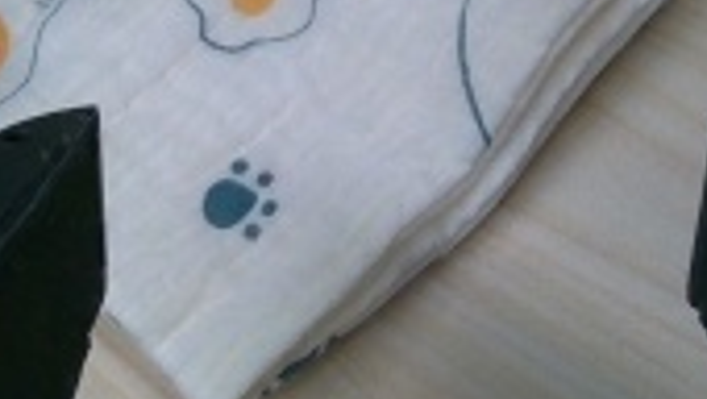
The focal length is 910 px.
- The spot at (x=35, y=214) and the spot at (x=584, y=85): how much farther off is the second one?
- Just about 95 millimetres.
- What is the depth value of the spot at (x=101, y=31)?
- Depth: 190 millimetres.
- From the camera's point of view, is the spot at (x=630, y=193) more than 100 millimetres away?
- Yes.
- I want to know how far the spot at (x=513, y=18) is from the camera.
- The spot at (x=513, y=18) sits about 166 millimetres away.
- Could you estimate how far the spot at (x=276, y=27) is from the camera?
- That's 185 millimetres.
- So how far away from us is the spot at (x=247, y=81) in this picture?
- Close to 182 millimetres.
